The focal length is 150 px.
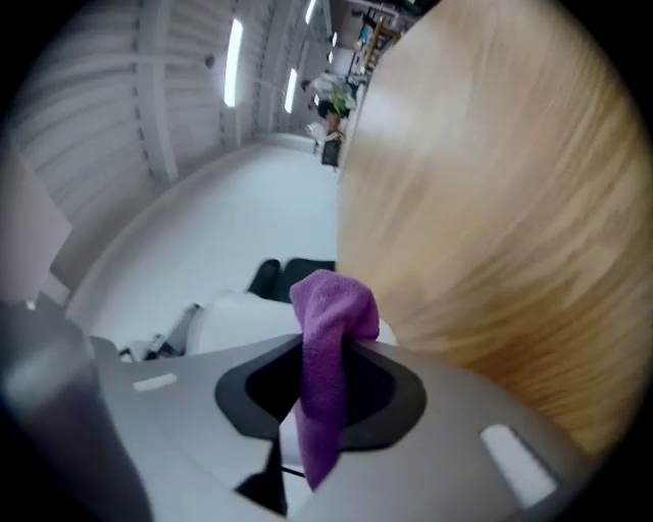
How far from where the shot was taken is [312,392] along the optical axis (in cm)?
8.5

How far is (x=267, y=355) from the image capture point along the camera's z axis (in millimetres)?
69

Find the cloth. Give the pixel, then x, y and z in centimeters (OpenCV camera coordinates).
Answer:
[328, 347], at (0.1, 5.4, 8.6)

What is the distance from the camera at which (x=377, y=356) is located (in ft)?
0.233

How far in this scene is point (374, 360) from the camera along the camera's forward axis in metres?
0.067

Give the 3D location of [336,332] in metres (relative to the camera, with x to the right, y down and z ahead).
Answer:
(0.006, 0.047, 0.090)

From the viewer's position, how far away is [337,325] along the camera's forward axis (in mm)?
92

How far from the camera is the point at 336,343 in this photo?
8.8cm

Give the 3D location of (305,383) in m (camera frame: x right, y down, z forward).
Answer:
(-0.014, 0.083, 0.085)

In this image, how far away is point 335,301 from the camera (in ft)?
0.328

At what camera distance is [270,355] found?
0.227ft

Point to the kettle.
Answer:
(233,322)
